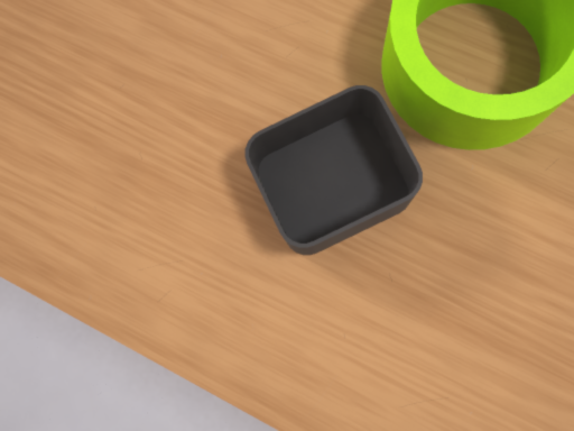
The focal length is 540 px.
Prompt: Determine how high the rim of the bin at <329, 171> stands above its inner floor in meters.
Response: 0.04

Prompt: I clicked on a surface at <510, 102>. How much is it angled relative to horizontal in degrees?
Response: 0

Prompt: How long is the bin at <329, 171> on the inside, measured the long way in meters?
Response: 0.07

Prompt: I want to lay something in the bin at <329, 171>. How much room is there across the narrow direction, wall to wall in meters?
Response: 0.06

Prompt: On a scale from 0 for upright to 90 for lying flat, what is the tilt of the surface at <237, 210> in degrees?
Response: 90

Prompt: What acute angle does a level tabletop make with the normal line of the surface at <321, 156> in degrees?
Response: 90

